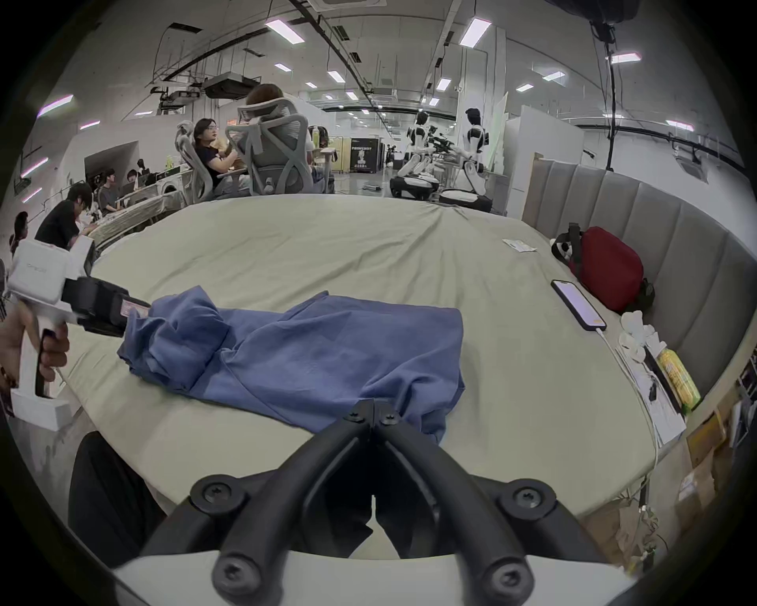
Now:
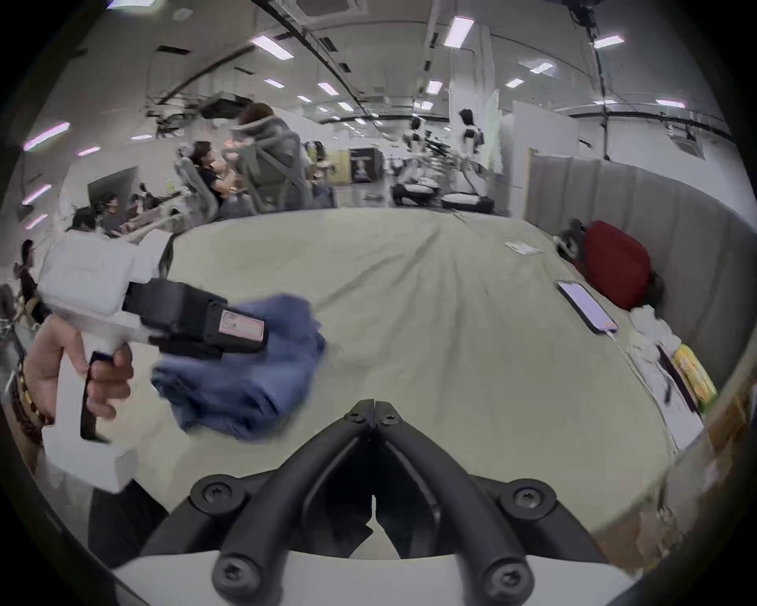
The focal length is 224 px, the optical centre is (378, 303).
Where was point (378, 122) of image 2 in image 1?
[383, 114]
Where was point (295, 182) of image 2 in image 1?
[296, 165]
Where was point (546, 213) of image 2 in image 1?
[545, 216]
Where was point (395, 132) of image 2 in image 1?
[399, 125]
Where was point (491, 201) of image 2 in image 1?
[489, 201]
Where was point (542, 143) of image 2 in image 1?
[546, 148]
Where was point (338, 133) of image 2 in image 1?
[341, 121]
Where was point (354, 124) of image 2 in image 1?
[358, 114]
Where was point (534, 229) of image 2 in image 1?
[531, 230]
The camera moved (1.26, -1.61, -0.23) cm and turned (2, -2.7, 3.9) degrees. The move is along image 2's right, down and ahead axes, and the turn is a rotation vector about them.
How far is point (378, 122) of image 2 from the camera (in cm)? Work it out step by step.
Same point in image 1: (383, 114)
Lens distortion: too large to triangulate
Depth ~ 560.2 cm
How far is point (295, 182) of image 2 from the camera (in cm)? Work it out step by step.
Same point in image 1: (296, 165)
Lens distortion: too large to triangulate
Depth ~ 115.4 cm
